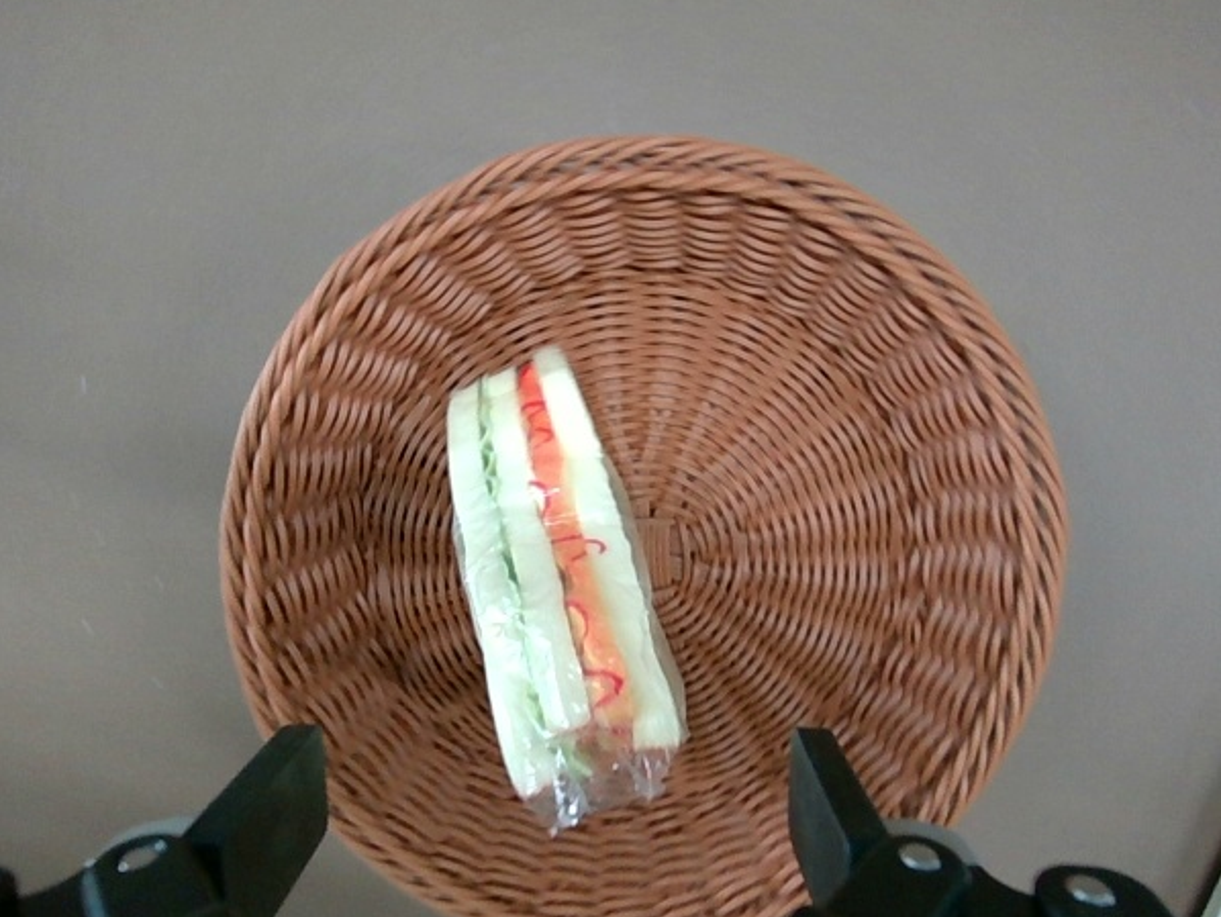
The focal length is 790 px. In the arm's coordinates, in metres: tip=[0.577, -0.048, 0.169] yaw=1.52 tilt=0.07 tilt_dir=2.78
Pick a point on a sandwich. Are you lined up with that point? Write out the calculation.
Sandwich: pixel (556, 587)
Spot straight below the gripper: (574, 639)
Gap right in the image ≈ -0.006 m
Gap up in the image ≈ 0.014 m
Image right, in the arm's axes = (cos(yaw), sin(yaw)) = (cos(1.52), sin(1.52)) = (0.051, 0.999)
Image up, in the arm's axes = (-sin(yaw), cos(yaw)) = (-0.999, 0.051)
Move = gap right × image right + gap up × image up = -0.006 × (0.051, 0.999) + 0.014 × (-0.999, 0.051) = (-0.014, -0.005) m
Target = tip + move = (0.577, -0.048) + (-0.014, -0.005) = (0.563, -0.053) m
Distance to move = √((-0.014)² + (-0.005)²) = 0.015 m
Lined up (within 0.02 m)? 0.015 < 0.02, so yes
